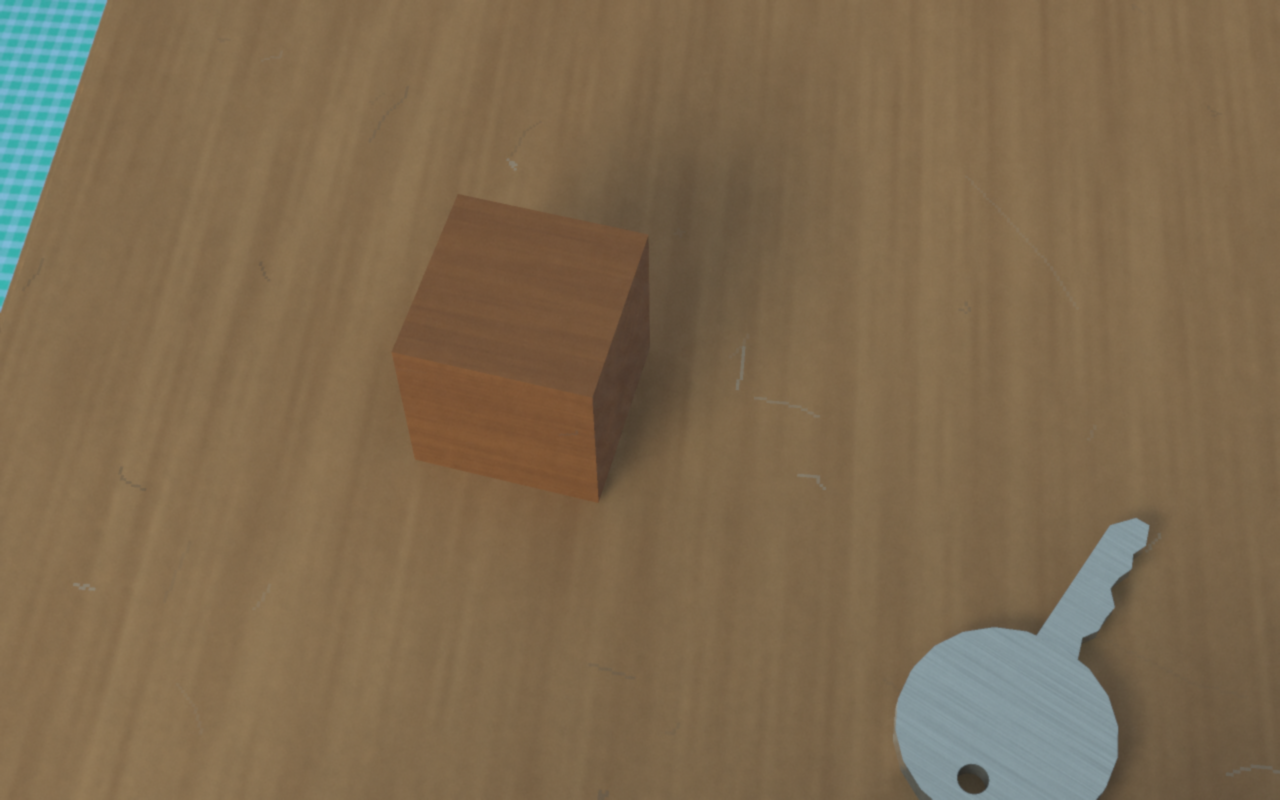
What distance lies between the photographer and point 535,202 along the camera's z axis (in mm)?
286

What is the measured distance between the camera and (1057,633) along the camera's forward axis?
0.243 metres

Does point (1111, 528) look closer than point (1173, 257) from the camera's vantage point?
Yes

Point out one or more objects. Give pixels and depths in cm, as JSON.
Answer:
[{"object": "key", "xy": [1019, 698], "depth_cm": 23.8}]

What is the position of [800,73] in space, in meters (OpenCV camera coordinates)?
(0.026, -0.052, 0.300)

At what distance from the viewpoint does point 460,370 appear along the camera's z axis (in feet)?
0.782

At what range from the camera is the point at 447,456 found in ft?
0.848

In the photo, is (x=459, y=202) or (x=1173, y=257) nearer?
(x=459, y=202)

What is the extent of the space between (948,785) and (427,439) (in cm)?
8.3

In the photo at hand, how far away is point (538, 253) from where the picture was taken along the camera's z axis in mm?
248

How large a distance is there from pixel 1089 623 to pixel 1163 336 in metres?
0.050

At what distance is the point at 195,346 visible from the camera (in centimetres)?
27.3

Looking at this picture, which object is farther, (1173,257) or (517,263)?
(1173,257)

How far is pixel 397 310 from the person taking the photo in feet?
0.904

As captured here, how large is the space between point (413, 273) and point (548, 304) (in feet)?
0.140

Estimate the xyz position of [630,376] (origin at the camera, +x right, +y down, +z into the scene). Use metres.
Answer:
(-0.001, -0.003, 0.260)

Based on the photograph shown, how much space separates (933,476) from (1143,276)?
48 mm

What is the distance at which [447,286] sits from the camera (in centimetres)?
24.5
